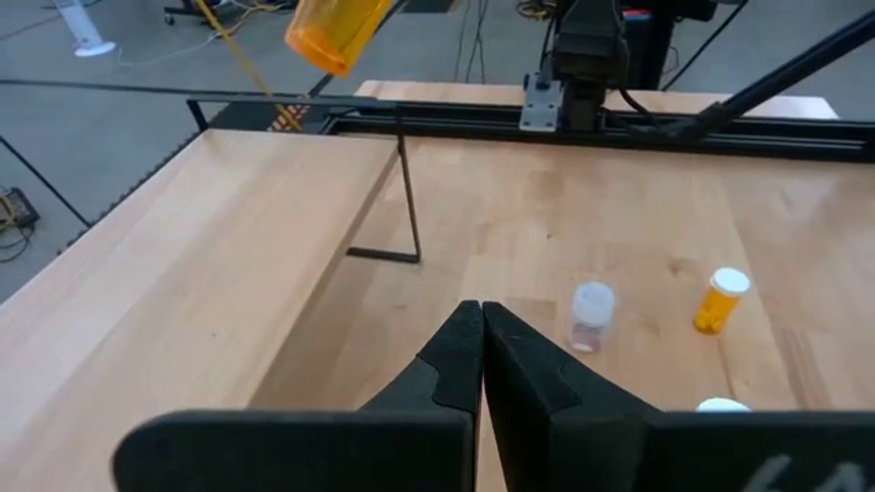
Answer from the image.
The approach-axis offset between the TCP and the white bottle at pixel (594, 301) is 22.3cm.
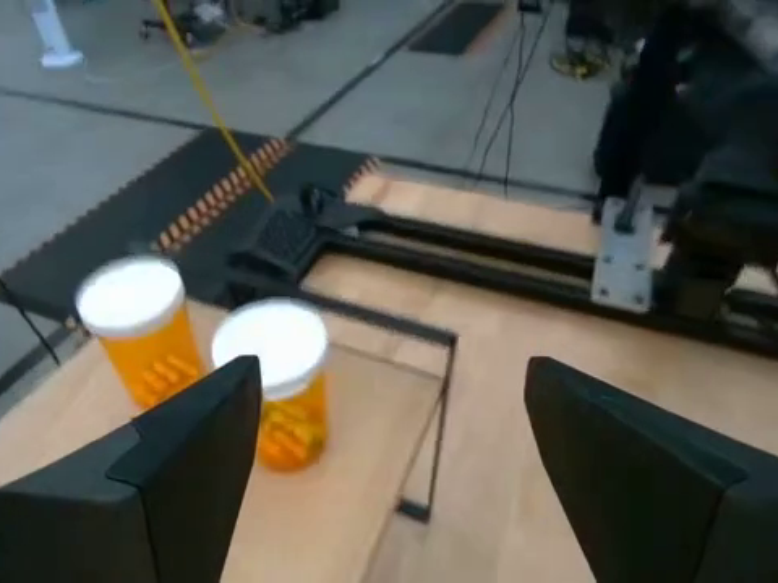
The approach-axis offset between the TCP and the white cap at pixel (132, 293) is 11.8cm.
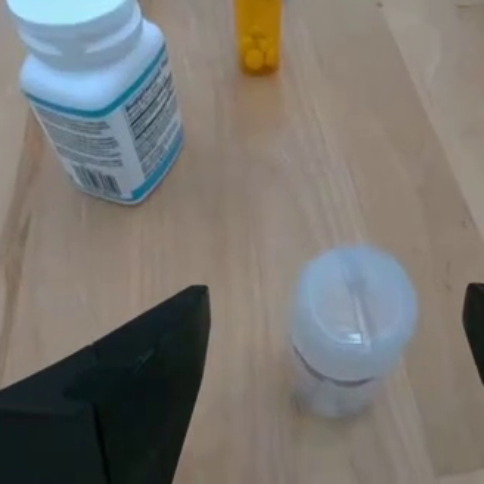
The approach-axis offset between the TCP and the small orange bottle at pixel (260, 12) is 15.3cm.
